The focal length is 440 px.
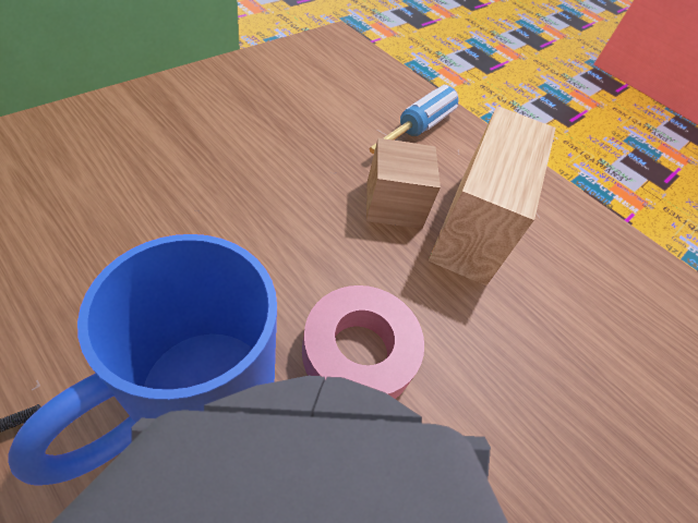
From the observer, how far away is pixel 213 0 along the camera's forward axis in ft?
1.942

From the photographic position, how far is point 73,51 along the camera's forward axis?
1.706 ft

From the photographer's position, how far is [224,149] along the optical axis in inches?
12.92

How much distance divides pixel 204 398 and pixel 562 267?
25.8 cm

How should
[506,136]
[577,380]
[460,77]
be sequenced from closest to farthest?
[577,380]
[506,136]
[460,77]

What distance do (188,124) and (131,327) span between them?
0.203 meters

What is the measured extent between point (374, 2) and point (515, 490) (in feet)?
7.033

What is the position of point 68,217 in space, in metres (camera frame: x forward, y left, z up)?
(0.273, 0.172, 0.027)

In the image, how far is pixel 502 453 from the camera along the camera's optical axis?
227 mm

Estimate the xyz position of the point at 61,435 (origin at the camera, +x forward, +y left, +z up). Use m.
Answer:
(0.202, 0.131, -0.079)

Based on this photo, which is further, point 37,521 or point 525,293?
point 525,293

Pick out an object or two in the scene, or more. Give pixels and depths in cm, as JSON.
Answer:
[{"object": "screwdriver", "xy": [425, 113], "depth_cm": 35.5}, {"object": "bolt", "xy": [17, 418], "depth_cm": 19.5}, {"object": "block", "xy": [401, 183], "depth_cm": 27.7}, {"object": "mug", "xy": [158, 341], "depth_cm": 21.6}]

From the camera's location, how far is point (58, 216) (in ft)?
0.893

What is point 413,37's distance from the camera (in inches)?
71.70

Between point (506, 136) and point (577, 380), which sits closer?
point (577, 380)

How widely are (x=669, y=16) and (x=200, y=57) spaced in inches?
72.12

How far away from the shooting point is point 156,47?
583 millimetres

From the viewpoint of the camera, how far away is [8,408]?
205 mm
